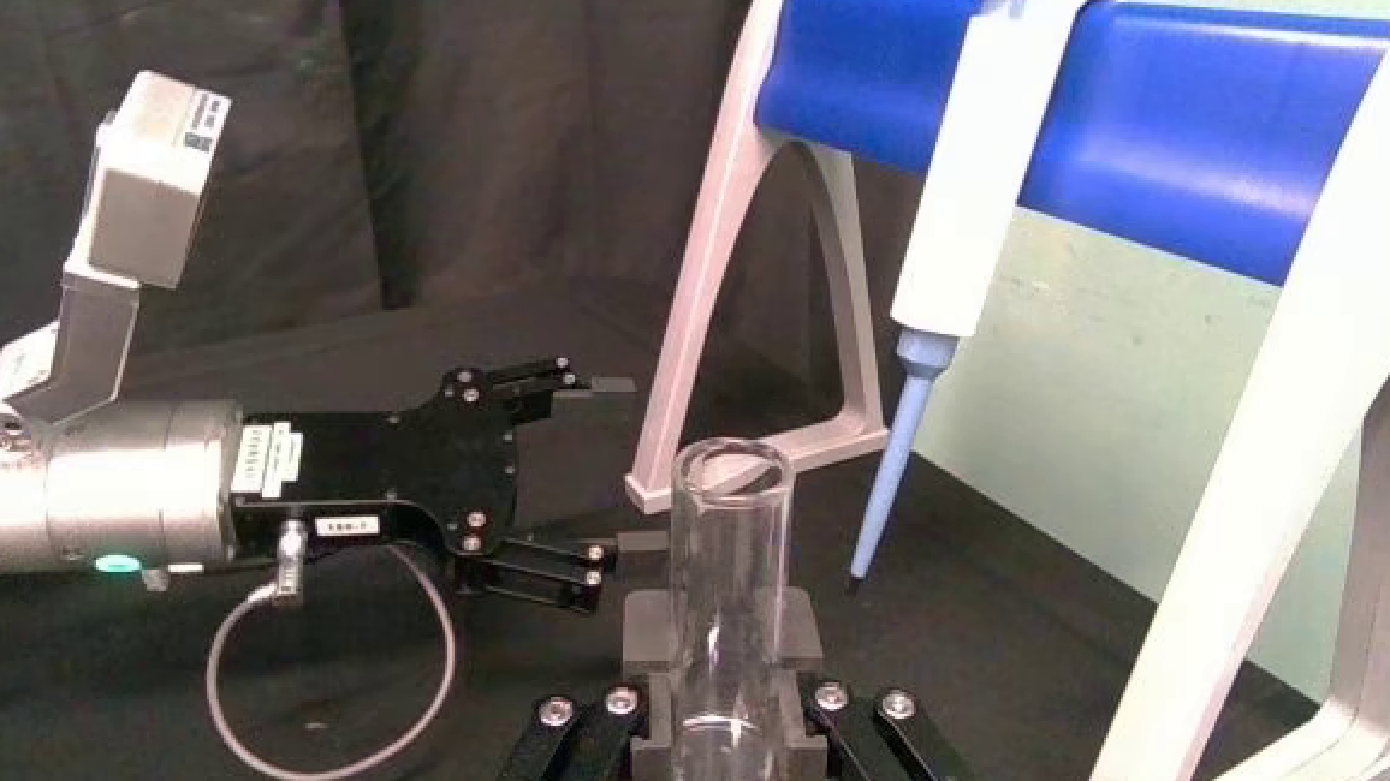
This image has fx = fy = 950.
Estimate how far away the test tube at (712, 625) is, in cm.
13.8
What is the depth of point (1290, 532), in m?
0.24
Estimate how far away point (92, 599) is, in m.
0.44
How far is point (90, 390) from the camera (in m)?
0.28
